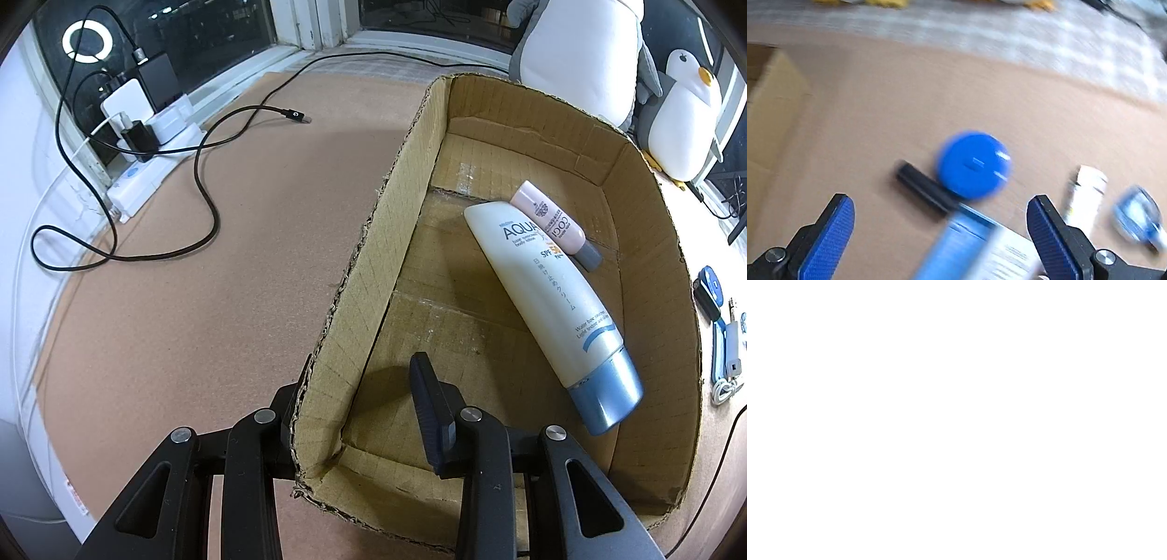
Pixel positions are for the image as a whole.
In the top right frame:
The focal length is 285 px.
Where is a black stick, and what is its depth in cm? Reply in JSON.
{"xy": [925, 188], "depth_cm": 19.5}
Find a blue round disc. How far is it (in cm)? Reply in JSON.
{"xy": [972, 165], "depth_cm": 19.7}
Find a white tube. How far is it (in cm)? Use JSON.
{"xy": [1083, 195], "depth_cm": 17.7}
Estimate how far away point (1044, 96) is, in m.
0.23
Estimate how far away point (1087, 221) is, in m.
0.17
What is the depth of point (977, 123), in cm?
22.8
